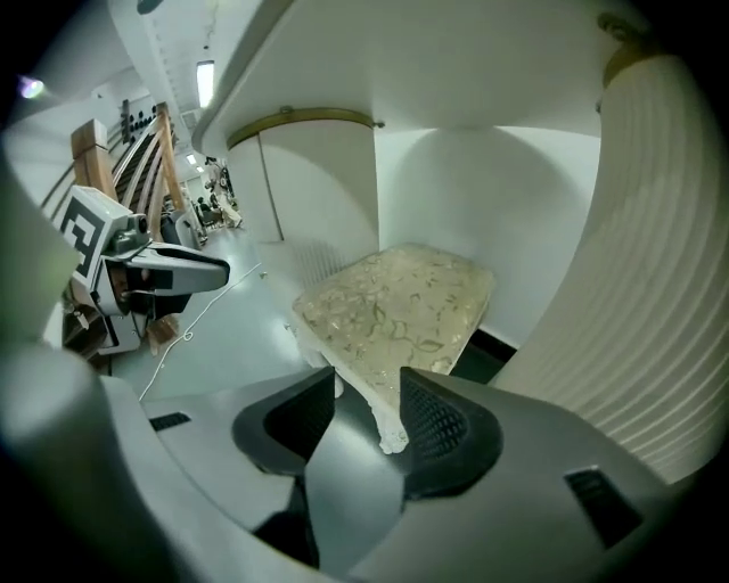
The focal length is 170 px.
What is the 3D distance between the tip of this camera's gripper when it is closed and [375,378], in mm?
83

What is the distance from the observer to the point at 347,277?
317 millimetres

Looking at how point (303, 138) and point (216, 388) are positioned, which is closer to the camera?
point (303, 138)

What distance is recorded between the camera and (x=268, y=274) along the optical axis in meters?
0.450

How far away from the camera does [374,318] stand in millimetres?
234

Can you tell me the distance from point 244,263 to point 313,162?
160.2 centimetres

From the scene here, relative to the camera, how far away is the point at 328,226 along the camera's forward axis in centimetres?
36.3

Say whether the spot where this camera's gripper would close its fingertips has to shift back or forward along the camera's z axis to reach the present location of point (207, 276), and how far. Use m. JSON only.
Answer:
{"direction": "forward", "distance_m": 0.031}

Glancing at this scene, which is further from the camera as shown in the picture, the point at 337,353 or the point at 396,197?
the point at 396,197

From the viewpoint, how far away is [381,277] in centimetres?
30.8

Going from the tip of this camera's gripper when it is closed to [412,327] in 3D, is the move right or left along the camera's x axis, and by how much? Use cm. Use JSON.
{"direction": "right", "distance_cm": 7.0}

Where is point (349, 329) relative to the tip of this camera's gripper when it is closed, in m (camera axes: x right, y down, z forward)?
(-0.014, 0.004, 0.117)

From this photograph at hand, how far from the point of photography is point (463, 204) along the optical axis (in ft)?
1.513

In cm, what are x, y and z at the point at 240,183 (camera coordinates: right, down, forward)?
(-27.0, -22.4, 29.5)

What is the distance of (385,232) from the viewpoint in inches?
30.15

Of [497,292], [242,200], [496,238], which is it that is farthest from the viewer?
[497,292]

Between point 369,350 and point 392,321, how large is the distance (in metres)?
0.051

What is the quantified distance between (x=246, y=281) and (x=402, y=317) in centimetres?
137.1

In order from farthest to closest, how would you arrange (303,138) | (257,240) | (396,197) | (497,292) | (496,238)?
(396,197) → (497,292) → (496,238) → (257,240) → (303,138)

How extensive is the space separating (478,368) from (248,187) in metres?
0.888

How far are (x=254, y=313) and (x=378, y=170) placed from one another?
3.211 feet

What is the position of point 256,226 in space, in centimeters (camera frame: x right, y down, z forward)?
(-25.1, -14.1, 35.1)

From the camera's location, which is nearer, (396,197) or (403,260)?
(403,260)

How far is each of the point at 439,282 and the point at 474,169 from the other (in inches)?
15.31

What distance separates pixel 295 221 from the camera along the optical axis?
0.334m

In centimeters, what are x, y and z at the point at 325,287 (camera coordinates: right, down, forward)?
(-7.0, 0.1, 29.8)

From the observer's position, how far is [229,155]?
25.9 cm
